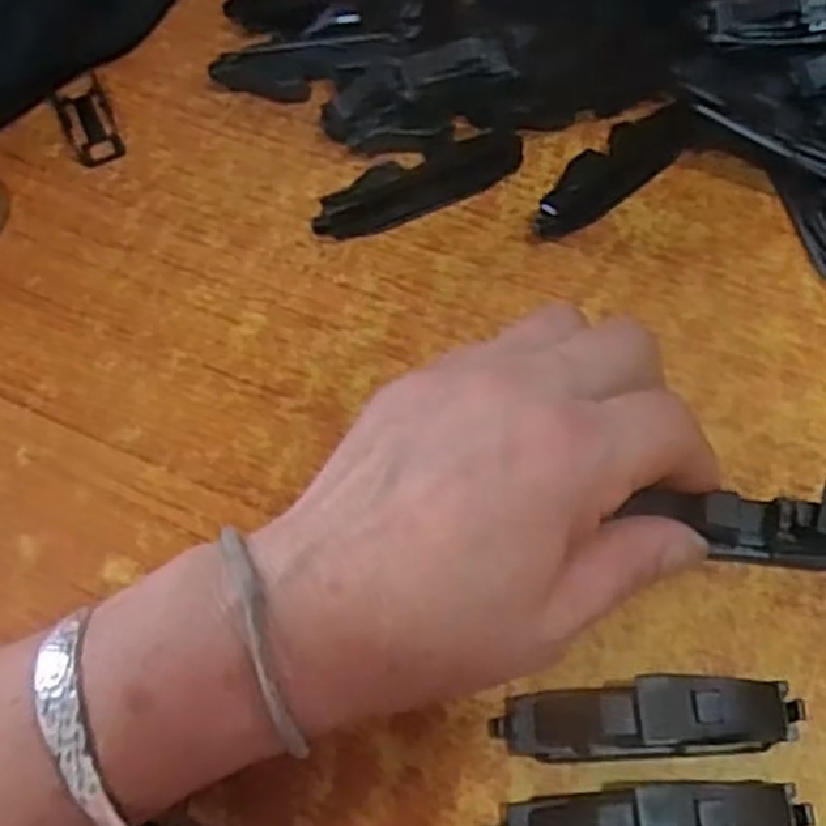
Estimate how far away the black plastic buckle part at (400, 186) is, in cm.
35.8
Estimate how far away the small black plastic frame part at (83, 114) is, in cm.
37.9
